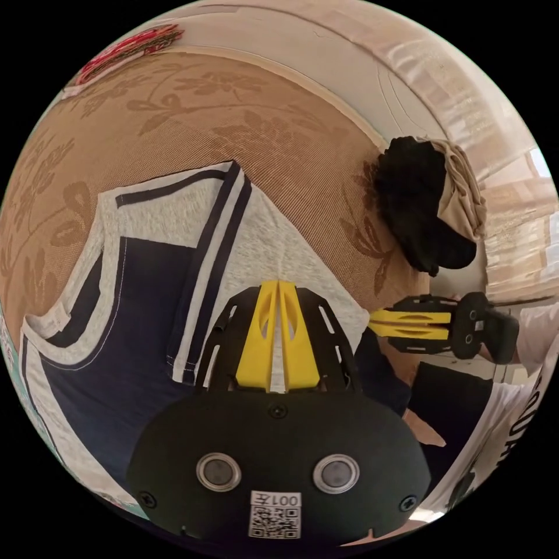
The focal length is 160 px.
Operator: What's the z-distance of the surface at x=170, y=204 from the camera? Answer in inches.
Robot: About 5.6 inches.
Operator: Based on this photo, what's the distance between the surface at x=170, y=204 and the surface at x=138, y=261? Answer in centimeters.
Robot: About 7.0 centimeters.
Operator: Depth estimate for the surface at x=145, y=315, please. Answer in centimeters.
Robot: About 12.9 centimeters.
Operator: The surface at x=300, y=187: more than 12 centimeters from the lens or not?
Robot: Yes.
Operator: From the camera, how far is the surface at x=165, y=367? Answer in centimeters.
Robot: About 13.2 centimeters.
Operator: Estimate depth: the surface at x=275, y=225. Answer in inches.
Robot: About 7.3 inches.
